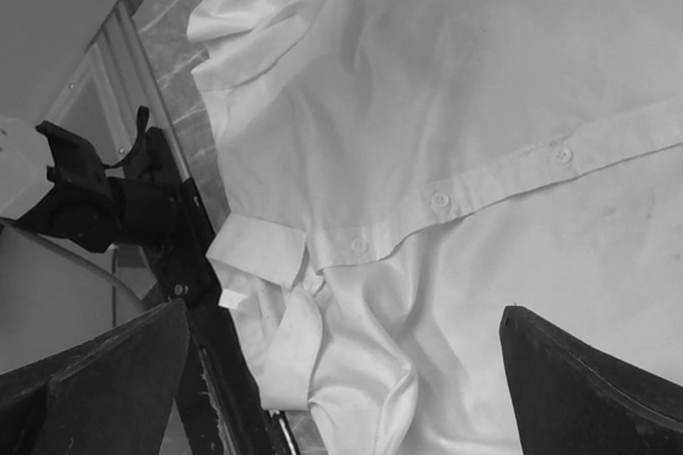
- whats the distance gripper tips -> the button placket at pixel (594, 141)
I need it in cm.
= 23.0
